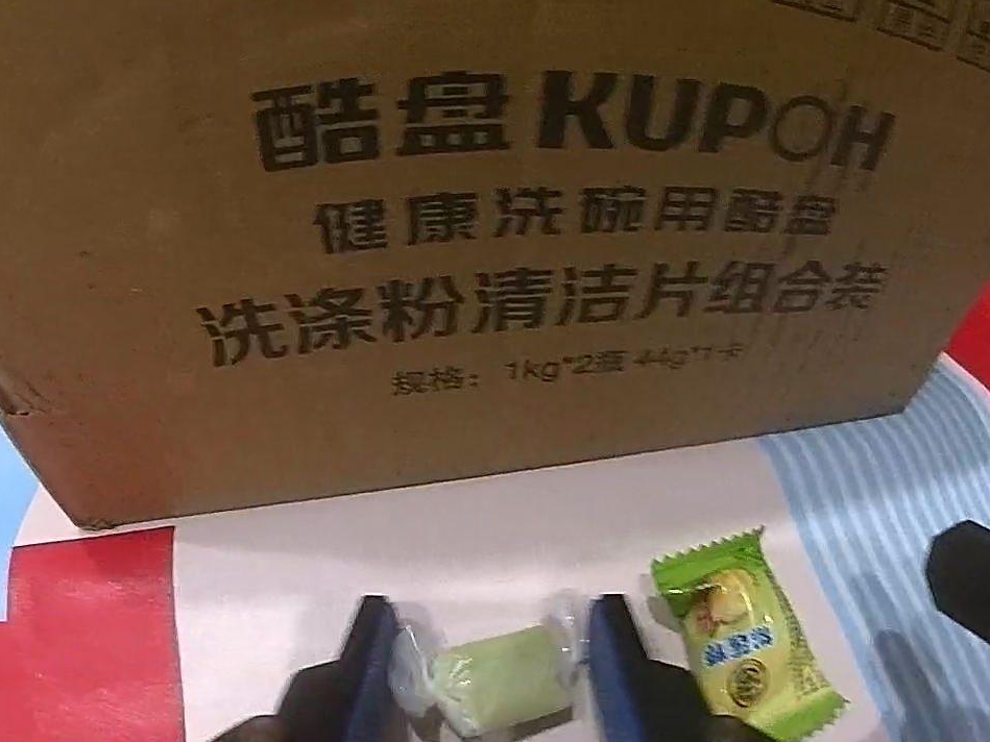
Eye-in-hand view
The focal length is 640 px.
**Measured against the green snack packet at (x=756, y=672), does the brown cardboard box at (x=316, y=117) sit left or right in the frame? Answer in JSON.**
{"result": "left"}

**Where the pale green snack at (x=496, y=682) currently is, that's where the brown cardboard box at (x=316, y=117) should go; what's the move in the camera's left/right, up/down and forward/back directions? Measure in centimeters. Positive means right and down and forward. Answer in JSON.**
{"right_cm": 2.3, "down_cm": 8.3, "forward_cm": 3.6}

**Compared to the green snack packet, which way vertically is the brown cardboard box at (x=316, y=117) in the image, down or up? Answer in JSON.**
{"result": "up"}

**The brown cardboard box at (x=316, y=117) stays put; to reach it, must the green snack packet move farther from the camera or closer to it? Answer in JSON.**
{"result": "closer"}

